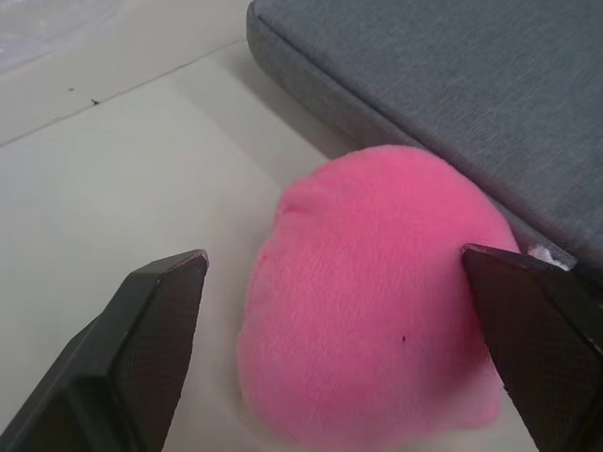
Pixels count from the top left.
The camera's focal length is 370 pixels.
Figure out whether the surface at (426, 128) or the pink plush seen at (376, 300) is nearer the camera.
the pink plush seen at (376, 300)
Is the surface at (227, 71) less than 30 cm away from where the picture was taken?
yes
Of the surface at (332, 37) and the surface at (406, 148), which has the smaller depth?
the surface at (406, 148)
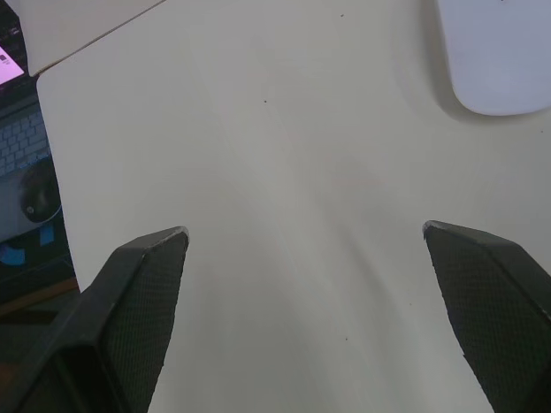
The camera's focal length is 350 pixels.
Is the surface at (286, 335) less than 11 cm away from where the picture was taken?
no
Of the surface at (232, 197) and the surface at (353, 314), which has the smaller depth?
the surface at (353, 314)
